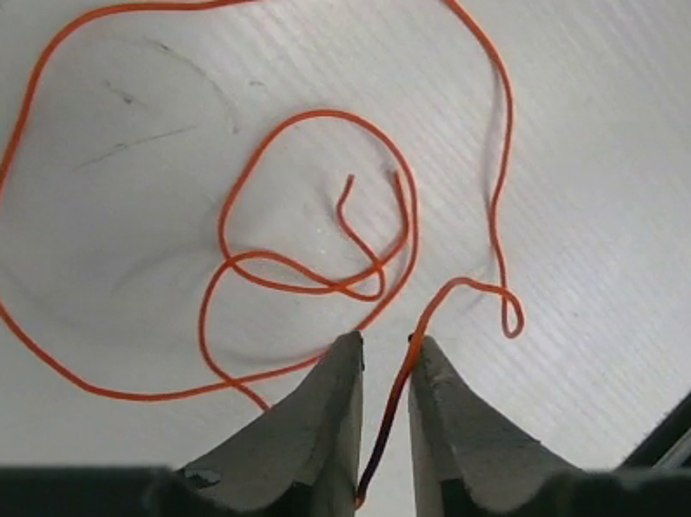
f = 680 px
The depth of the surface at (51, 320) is 19.8 cm.
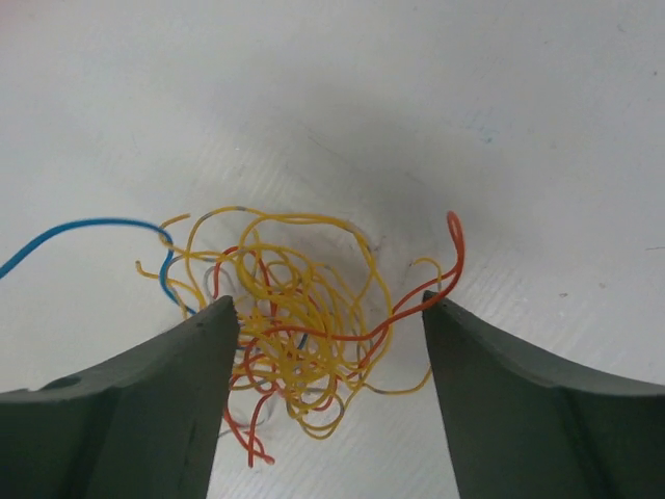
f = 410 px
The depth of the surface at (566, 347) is 18.3 cm.
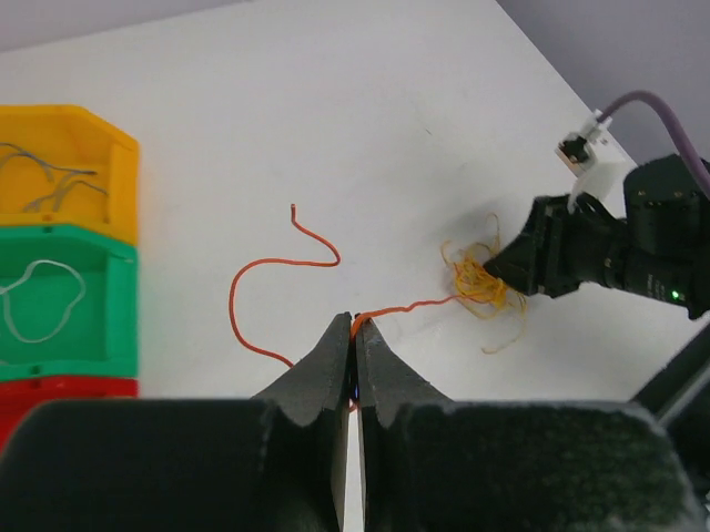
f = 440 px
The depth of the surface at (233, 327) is 42.5 cm.
